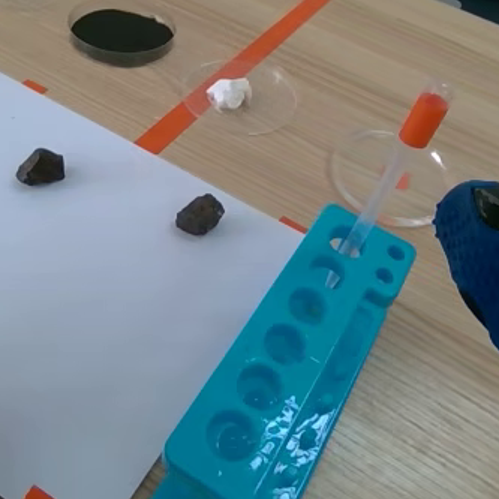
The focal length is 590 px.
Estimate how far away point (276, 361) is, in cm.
23.8
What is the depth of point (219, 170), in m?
0.403
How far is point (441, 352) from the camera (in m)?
0.333
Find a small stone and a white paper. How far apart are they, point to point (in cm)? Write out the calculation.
Small stone: pixel (44, 167), depth ≈ 35.9 cm
White paper: pixel (90, 316), depth ≈ 31.1 cm
Gap in the image plane ≈ 9.1 cm
Depth gap = 35.9 − 31.1 = 4.8 cm
Straight-line distance = √(gap in the image plane² + depth gap²) = √(9.1² + 4.8²) = 10.3 cm
